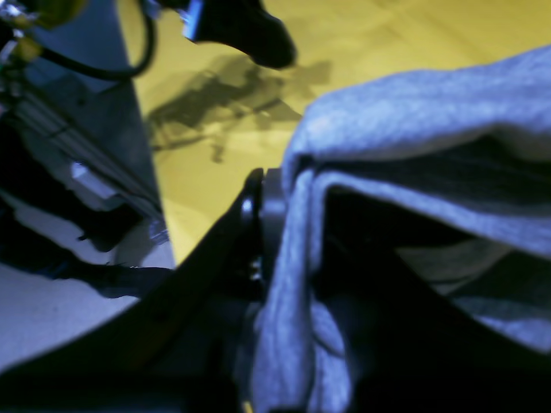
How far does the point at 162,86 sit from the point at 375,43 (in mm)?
320

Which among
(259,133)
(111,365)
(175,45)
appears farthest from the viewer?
(175,45)

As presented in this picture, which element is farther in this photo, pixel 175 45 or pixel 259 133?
pixel 175 45

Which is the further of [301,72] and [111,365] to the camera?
[301,72]

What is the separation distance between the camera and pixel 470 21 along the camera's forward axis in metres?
0.41

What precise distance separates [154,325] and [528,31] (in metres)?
0.52

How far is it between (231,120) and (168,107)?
0.11 m

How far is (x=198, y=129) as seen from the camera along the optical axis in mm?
421

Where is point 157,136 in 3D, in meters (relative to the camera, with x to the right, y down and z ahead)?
(-0.159, -0.094, 0.434)

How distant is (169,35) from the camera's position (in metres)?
0.56

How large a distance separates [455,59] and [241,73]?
0.933 feet

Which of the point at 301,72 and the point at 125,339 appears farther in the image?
the point at 301,72

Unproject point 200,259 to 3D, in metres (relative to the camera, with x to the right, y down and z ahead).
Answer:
(-0.018, 0.013, 0.076)

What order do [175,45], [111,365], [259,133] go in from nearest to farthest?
[111,365], [259,133], [175,45]

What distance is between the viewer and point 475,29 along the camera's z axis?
0.40 meters

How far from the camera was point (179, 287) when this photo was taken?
6.7 cm

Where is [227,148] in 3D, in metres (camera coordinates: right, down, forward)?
(-0.059, -0.072, 0.393)

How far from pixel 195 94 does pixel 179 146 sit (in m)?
0.10

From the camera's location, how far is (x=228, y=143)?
397 mm

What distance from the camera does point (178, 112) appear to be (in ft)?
1.47

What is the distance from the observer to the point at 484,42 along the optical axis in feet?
1.25

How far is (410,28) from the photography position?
1.403 ft

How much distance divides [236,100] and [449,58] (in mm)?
279
